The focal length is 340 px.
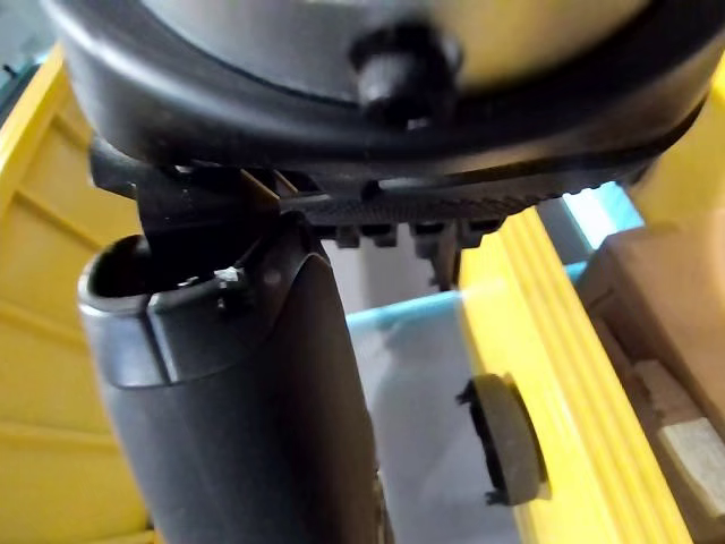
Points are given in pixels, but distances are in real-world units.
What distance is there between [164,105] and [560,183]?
69mm

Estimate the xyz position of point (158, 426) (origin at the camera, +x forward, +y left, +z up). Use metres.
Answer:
(0.057, 0.036, -0.025)

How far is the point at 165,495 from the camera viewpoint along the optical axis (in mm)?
60

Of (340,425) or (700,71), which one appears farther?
(340,425)

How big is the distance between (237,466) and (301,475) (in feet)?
0.042

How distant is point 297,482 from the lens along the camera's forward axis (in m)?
0.065

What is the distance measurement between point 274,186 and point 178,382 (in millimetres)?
44

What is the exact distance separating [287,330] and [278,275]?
0.033 ft

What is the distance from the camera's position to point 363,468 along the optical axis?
3.16 inches

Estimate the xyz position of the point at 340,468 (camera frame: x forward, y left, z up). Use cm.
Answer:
(7.3, 0.6, -4.1)

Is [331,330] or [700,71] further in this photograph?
[331,330]

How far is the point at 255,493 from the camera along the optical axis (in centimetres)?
6.1

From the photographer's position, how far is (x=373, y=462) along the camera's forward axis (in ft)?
0.279

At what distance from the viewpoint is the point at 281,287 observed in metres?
0.062

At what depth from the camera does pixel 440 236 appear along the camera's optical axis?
0.092 metres

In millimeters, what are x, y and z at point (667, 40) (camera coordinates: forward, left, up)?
(46, -41, 33)

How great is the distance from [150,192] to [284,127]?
0.102 ft

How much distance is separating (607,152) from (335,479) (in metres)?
0.081

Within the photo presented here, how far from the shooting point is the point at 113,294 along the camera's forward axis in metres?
0.060

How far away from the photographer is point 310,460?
0.067m
